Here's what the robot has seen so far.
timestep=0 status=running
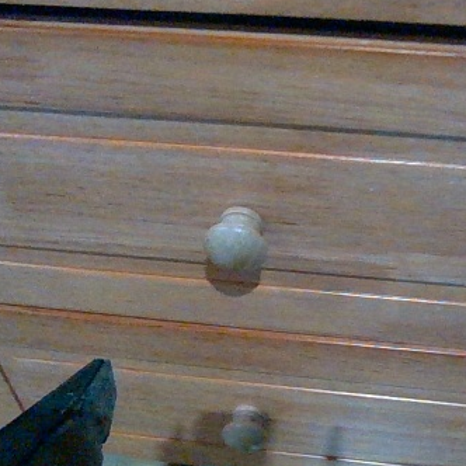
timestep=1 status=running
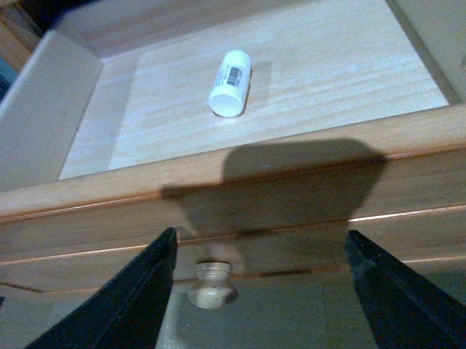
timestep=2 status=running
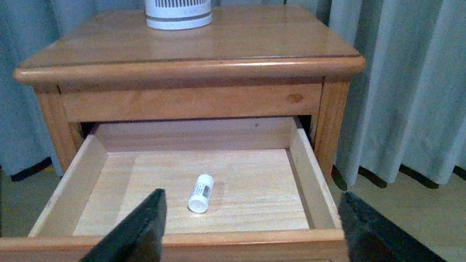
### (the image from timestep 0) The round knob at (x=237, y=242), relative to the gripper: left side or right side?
left

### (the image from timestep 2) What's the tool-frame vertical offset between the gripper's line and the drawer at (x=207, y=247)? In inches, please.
down: 7

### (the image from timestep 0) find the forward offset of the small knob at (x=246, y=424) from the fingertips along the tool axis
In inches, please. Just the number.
6

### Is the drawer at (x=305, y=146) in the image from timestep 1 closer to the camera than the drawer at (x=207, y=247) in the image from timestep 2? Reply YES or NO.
YES

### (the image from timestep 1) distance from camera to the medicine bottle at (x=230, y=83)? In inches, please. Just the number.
9

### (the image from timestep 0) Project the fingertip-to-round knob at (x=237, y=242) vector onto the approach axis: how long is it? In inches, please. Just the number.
4

